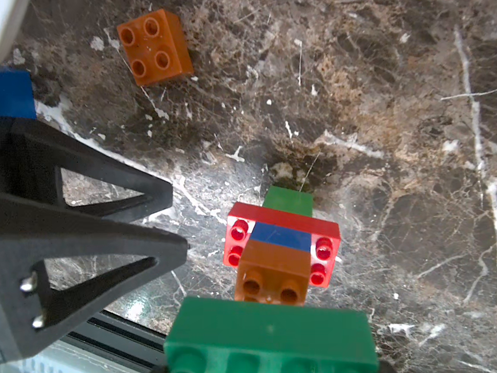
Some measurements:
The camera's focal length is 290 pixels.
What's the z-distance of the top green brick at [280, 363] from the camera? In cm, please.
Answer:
8.6cm.
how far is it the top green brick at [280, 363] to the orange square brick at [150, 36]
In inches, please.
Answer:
6.8in.
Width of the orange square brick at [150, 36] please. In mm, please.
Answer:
35mm.
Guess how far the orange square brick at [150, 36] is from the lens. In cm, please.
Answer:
16.4cm.
